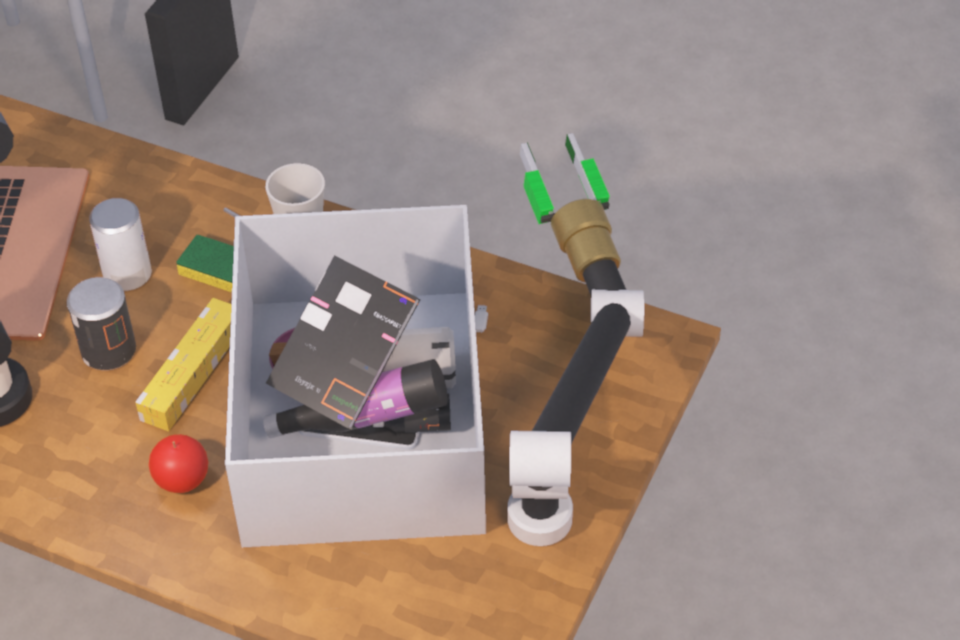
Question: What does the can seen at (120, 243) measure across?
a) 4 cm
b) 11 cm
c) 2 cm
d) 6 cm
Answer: d

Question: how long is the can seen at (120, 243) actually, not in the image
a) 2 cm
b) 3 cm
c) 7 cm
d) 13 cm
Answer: d

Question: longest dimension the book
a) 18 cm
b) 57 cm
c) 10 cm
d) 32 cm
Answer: a

